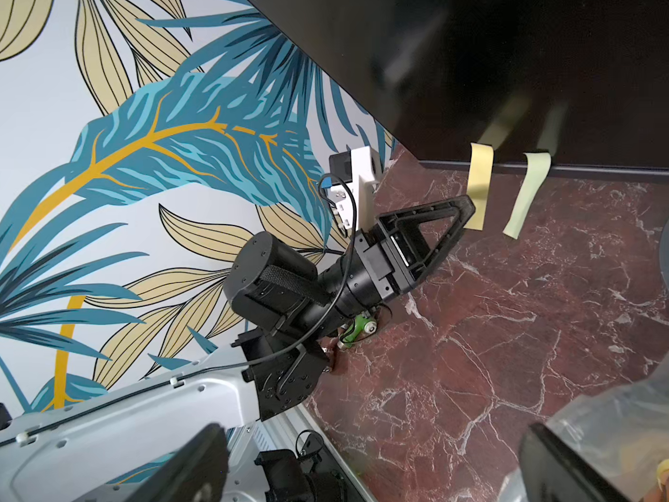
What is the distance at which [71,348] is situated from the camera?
554mm

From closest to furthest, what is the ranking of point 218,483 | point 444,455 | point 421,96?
point 218,483
point 421,96
point 444,455

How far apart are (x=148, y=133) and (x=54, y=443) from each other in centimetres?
41.3

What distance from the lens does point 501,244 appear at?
44.5cm

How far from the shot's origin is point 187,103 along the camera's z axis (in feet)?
1.795

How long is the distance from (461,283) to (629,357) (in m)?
0.214

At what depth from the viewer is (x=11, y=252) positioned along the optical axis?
490 mm

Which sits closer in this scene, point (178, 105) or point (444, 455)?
point (444, 455)

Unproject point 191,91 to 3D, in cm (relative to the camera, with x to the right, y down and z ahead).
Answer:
(-22.3, -23.7, 54.6)

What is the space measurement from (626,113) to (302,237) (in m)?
0.601

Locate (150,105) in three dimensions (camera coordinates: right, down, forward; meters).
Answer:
(-0.273, -0.205, 0.524)

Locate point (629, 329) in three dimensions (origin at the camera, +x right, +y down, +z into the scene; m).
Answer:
(0.313, 0.078, 0.302)

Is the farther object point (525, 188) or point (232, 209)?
point (232, 209)

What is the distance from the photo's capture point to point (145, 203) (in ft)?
1.815

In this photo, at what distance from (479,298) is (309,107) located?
46.9cm

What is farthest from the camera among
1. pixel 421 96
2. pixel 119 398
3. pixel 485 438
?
pixel 485 438

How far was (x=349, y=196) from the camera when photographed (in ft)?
1.013

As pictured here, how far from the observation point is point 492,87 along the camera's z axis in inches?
7.84

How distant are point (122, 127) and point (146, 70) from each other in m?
0.086

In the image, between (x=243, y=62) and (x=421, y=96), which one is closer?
(x=421, y=96)

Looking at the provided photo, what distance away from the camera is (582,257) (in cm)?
35.9

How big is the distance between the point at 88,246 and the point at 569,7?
62.4 centimetres

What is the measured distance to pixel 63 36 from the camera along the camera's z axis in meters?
0.462
